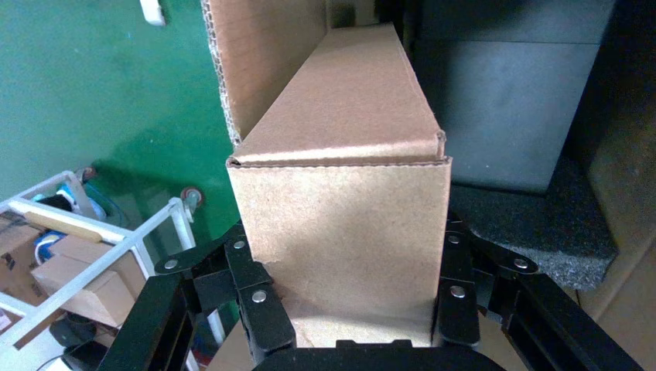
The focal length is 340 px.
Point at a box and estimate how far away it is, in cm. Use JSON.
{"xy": [340, 164], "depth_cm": 8.9}
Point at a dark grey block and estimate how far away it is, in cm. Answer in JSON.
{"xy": [502, 88], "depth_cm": 32.5}
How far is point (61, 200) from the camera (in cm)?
136.3
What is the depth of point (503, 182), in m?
0.38
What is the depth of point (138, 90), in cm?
108.2
